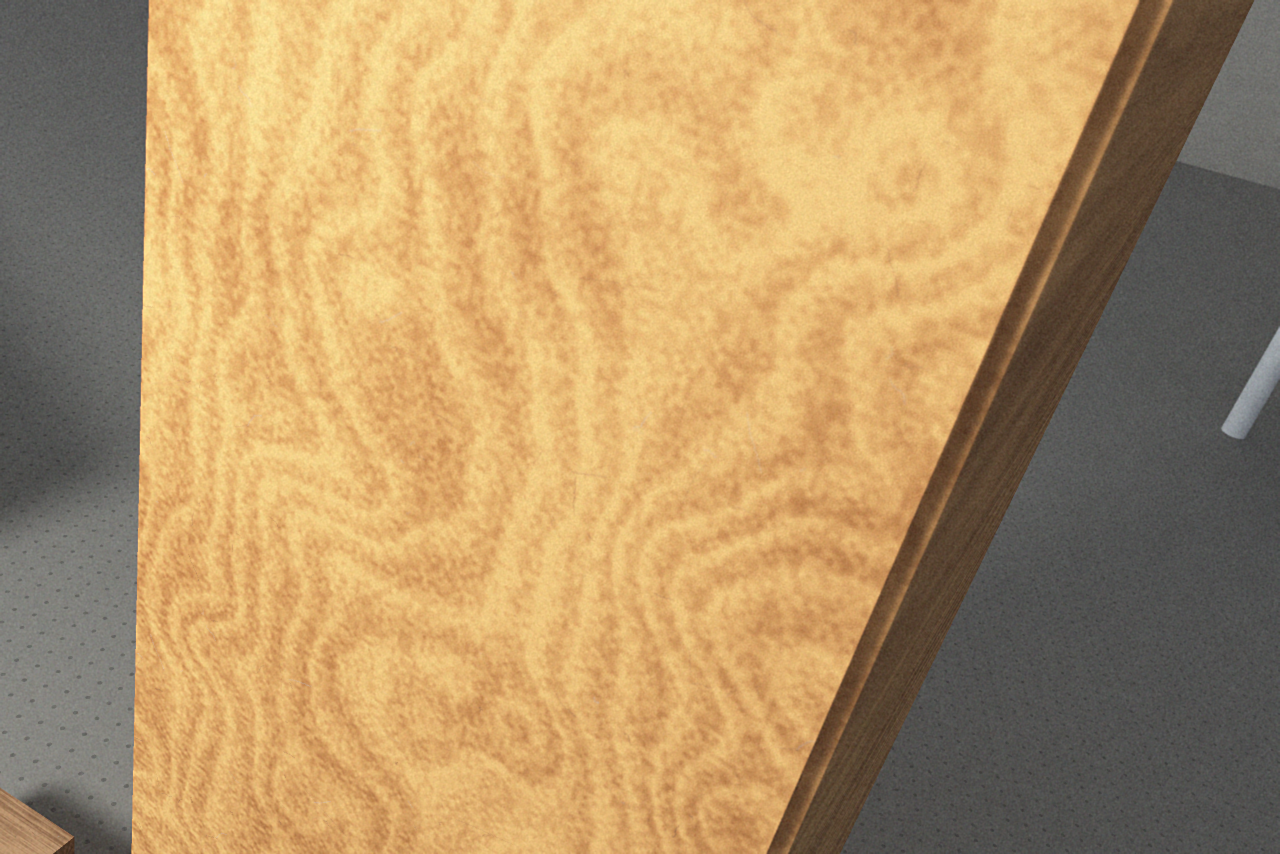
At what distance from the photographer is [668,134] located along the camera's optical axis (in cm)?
18.1

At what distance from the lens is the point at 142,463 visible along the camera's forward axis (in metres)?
0.284

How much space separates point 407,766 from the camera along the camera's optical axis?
27.1cm

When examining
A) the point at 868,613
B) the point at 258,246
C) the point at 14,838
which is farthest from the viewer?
the point at 14,838

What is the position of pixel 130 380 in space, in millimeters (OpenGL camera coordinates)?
(-407, 37, -893)

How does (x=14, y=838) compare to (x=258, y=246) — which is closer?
(x=258, y=246)

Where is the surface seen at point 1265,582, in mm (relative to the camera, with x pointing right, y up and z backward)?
(590, -147, -1054)

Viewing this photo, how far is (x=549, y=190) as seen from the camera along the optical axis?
7.73 inches

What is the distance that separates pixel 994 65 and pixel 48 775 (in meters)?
0.589

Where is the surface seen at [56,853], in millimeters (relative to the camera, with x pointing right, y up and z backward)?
(-254, -185, -485)

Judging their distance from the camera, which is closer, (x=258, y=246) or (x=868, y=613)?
(x=868, y=613)

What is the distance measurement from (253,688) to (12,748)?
0.375 m

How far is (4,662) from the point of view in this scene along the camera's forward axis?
0.624m

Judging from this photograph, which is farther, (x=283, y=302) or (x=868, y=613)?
(x=283, y=302)

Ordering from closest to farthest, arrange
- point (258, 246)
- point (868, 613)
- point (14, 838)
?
point (868, 613), point (258, 246), point (14, 838)

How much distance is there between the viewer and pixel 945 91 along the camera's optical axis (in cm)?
15.8

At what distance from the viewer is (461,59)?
0.196m

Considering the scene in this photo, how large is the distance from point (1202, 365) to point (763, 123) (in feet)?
5.171

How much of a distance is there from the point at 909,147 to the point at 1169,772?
0.756 m

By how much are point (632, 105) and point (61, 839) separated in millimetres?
461

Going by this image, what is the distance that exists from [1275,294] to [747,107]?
6.981ft

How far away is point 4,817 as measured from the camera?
492 mm

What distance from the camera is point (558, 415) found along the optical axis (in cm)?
21.2
